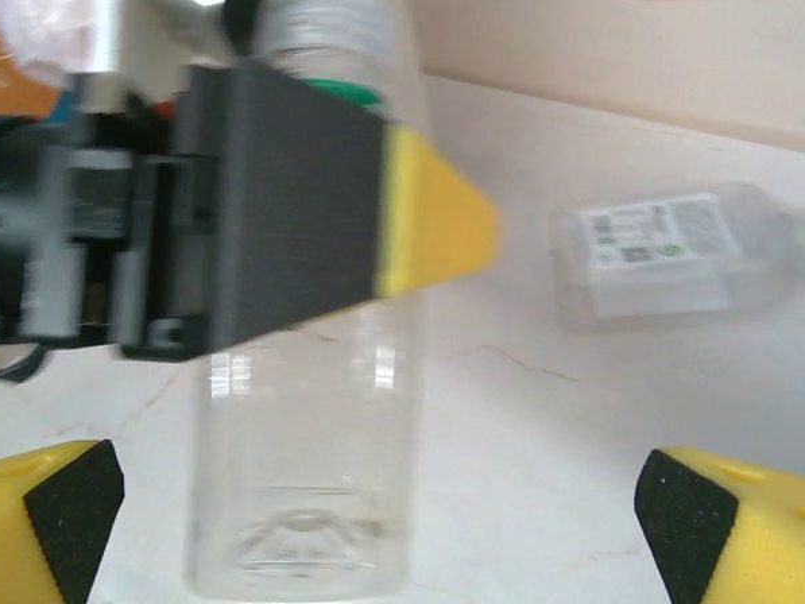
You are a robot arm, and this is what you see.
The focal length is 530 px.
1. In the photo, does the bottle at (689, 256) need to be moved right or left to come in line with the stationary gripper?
left
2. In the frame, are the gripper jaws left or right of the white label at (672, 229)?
left
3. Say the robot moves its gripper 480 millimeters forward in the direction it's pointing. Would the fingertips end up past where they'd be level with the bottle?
yes
